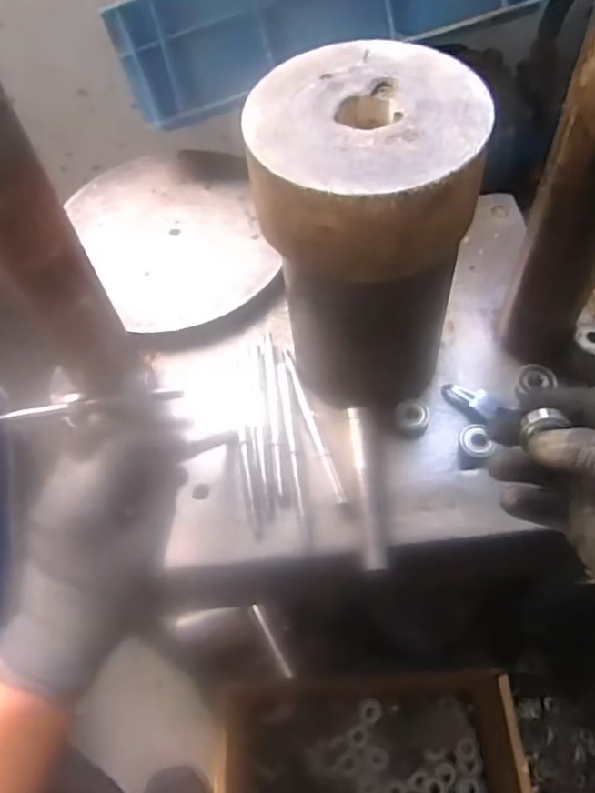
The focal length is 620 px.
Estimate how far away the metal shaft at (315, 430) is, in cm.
54.0
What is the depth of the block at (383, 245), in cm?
47.2
